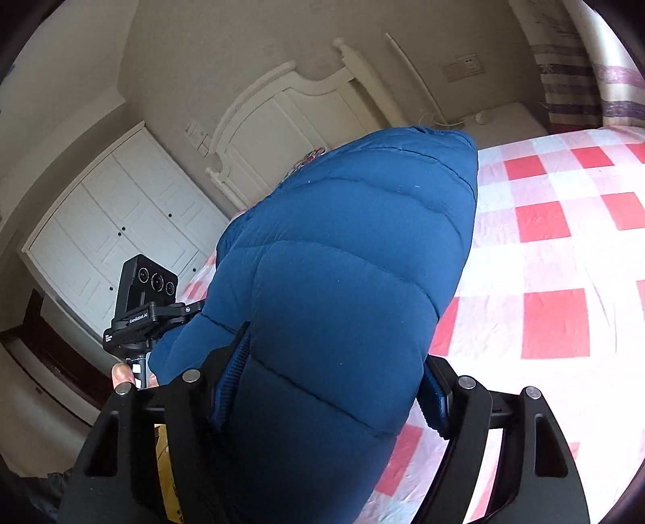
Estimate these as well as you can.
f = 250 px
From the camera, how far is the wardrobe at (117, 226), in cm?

roughly 164.9 cm

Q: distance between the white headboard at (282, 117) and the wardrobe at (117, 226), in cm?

roughly 175.5 cm

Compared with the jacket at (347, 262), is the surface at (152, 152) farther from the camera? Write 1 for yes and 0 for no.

1

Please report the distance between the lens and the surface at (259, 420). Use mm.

roughly 81 mm

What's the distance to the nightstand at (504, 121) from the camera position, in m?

roughly 0.572 m

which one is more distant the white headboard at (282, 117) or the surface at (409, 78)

the white headboard at (282, 117)

